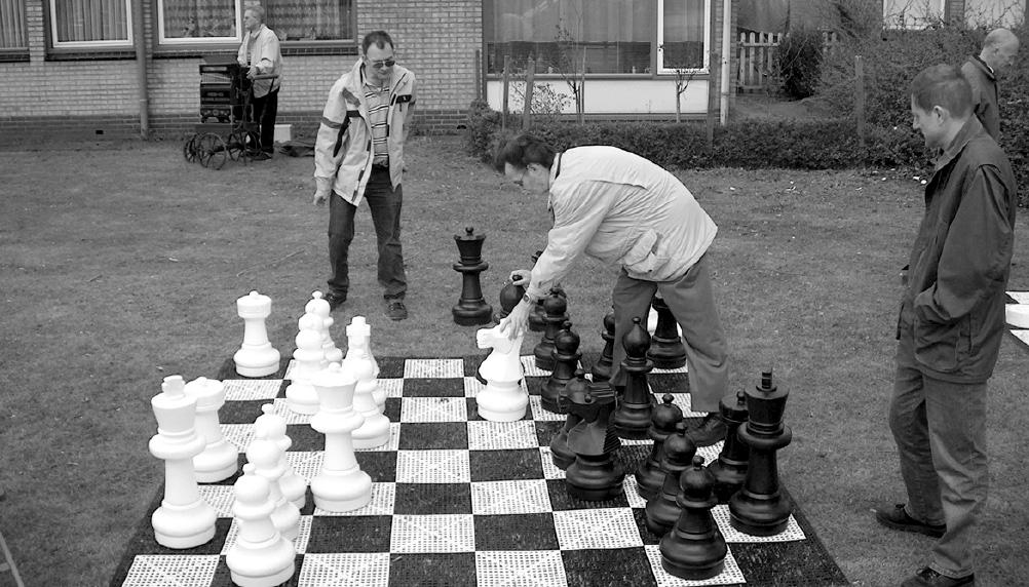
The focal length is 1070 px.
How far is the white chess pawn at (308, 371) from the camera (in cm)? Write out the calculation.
Endpoints: (315, 329), (300, 415)
Real span ≈ 38.3 cm
Span in pixels = √((315 − 300)² + (415 − 329)²) = 87 px
Depth = focal length × real span ÷ span in pixels = 1070 × 38.3 ÷ 87 = 471.0 cm
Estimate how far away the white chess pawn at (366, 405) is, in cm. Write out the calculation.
Endpoints: (351, 349), (364, 449)
Real span ≈ 40.8 cm
Span in pixels = √((364 − 351)² + (449 − 349)²) = 101 px
Depth = focal length × real span ÷ span in pixels = 1070 × 40.8 ÷ 101 = 432.2 cm
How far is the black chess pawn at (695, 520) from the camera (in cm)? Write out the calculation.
Endpoints: (693, 458), (719, 573)
Real span ≈ 37.0 cm
Span in pixels = √((719 − 693)² + (573 − 458)²) = 118 px
Depth = focal length × real span ÷ span in pixels = 1070 × 37.0 ÷ 118 = 335.5 cm
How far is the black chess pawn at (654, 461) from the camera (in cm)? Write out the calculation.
Endpoints: (673, 397), (640, 496)
Real span ≈ 37.6 cm
Span in pixels = √((673 − 640)² + (496 − 397)²) = 104 px
Depth = focal length × real span ÷ span in pixels = 1070 × 37.6 ÷ 104 = 386.8 cm
